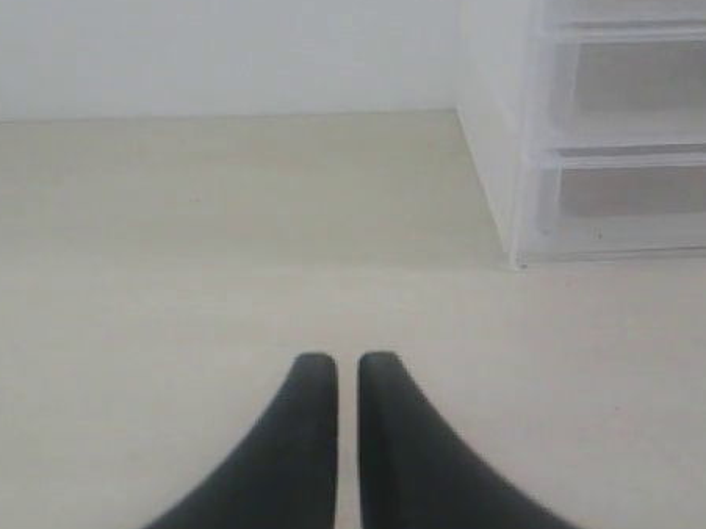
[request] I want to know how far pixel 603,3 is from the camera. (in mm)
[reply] 396 mm.
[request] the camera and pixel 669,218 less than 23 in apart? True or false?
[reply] True.
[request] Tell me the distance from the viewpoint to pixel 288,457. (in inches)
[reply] 3.3 in.
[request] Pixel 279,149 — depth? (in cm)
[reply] 61.3 cm.
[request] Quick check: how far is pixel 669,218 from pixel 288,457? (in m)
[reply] 0.432 m.
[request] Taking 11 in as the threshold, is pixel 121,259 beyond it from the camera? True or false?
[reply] True.
